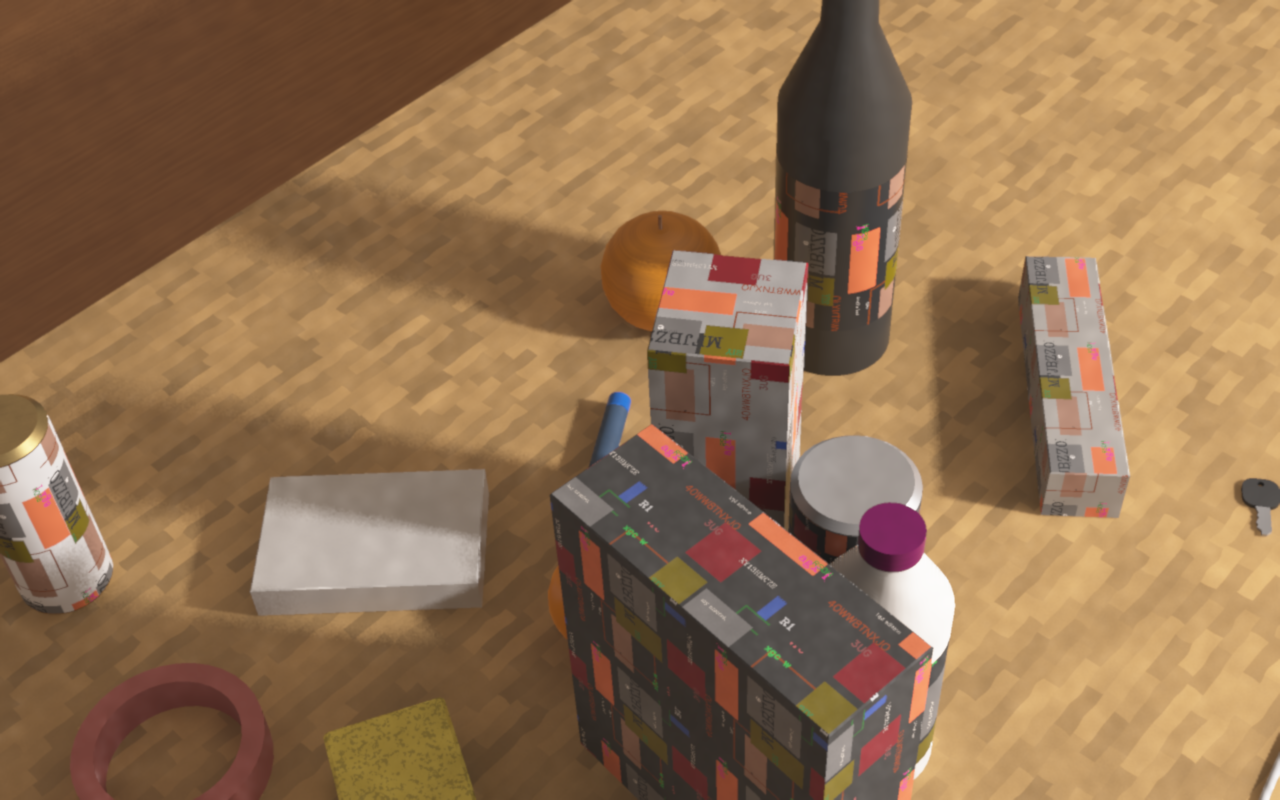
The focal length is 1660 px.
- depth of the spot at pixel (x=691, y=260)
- ~84 cm
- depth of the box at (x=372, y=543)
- ~94 cm
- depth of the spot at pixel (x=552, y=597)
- ~89 cm
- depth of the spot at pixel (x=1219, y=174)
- ~117 cm
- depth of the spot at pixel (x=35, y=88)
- ~249 cm
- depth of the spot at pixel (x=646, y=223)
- ~105 cm
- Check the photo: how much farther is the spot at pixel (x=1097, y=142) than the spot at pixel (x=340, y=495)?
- ~23 cm
